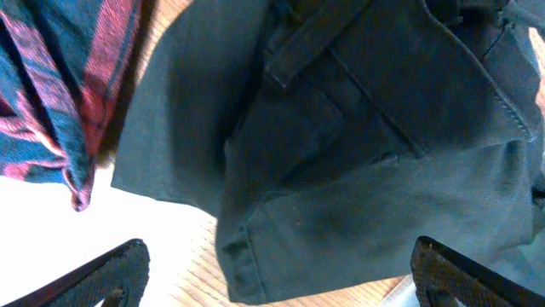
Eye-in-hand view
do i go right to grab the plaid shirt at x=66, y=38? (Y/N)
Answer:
N
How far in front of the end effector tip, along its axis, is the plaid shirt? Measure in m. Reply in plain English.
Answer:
To be level with the plaid shirt, the gripper must still advance 0.056 meters.
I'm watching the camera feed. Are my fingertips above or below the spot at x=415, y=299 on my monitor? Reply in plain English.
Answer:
The fingertips appear above the spot at x=415, y=299 in the frame.
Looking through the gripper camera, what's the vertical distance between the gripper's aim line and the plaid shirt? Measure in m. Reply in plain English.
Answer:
In the gripper's frame, the plaid shirt sits relative to its pointing line, up or down, at 0.065 meters up.
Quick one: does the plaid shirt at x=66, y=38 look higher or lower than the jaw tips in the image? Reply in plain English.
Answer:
In the image, the plaid shirt at x=66, y=38 appears higher than the jaw tips.
